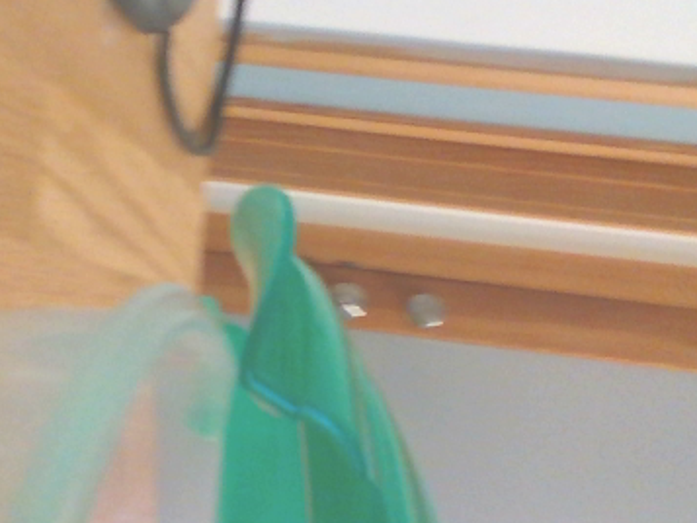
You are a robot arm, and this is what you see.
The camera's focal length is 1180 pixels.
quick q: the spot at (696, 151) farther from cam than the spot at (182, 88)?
Yes
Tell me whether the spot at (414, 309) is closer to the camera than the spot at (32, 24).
No
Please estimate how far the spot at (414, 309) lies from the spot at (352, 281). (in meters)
0.114
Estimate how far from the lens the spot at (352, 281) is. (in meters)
1.978
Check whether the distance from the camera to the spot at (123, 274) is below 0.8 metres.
Yes
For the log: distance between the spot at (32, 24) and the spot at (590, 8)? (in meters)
0.561
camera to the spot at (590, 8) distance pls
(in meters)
0.819
